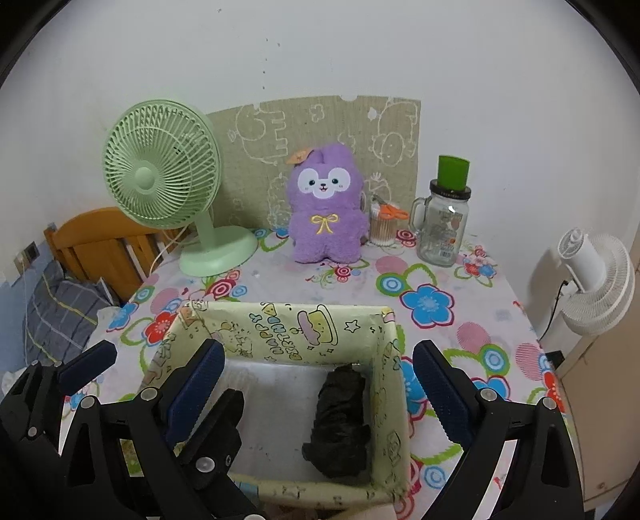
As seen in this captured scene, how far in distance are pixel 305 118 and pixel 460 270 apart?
412mm

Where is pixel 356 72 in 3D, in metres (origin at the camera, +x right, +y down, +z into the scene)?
(0.072, -0.380, 0.346)

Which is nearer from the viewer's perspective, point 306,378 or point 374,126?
point 306,378

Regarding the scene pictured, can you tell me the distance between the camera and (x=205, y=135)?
0.269 m

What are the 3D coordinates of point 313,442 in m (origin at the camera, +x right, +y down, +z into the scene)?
(-0.004, 0.139, 0.170)

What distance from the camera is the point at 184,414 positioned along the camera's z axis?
6.9 centimetres

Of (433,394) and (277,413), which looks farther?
(277,413)

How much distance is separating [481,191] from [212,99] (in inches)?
24.62

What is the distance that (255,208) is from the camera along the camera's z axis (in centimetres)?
54.5

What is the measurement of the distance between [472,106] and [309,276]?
483mm

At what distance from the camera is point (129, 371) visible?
258mm

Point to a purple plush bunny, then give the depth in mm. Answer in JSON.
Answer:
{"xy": [324, 216], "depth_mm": 399}

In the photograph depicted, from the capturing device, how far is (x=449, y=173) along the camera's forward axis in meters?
0.321

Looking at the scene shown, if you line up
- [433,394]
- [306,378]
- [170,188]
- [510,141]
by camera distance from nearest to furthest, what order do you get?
1. [433,394]
2. [306,378]
3. [170,188]
4. [510,141]

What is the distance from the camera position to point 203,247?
46.1 cm

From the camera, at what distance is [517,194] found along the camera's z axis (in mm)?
428

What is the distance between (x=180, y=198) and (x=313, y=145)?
27.9cm

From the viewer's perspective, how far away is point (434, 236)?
37.8 centimetres
